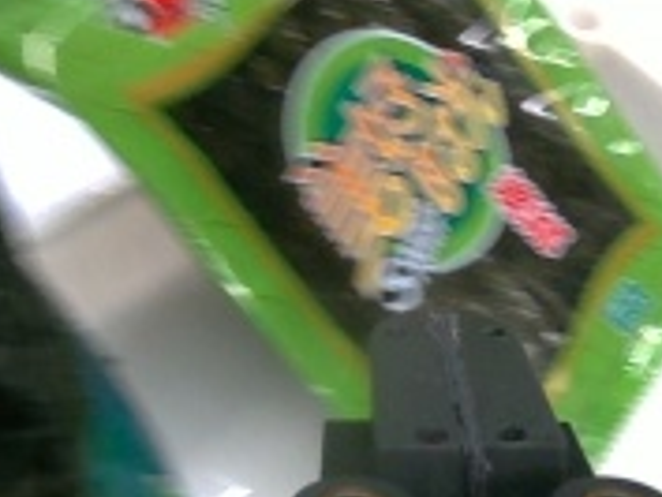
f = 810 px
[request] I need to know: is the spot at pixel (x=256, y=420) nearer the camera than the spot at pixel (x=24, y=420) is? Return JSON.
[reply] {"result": false}
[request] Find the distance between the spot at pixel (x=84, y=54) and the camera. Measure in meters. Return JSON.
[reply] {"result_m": 0.14}
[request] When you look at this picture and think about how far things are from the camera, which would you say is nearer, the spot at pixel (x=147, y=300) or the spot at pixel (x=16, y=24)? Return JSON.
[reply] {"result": "spot at pixel (x=16, y=24)"}
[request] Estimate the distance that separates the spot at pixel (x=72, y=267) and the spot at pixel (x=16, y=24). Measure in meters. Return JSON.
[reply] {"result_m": 0.05}
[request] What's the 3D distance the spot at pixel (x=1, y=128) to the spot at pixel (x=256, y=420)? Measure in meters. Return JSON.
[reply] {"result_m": 0.11}
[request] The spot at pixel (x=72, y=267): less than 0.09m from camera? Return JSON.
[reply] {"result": false}
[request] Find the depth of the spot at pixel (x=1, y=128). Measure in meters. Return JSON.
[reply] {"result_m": 0.22}
